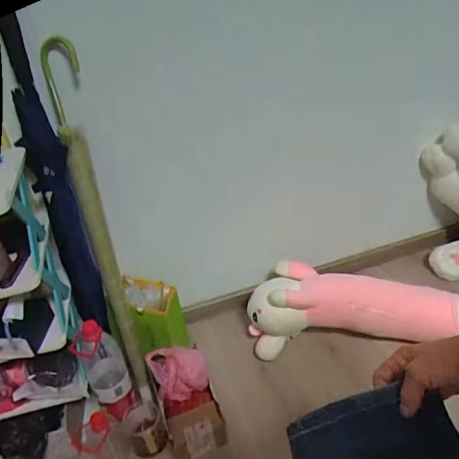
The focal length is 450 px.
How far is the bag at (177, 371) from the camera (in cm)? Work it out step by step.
Edges: (146, 365), (206, 365)
Physical size ≈ 13.9 cm
Size in pixels = 206 - 146 = 60 px
Distance from the camera = focal length * physical size / size in pixels = 450 * 13.9 / 60 = 104.2 cm
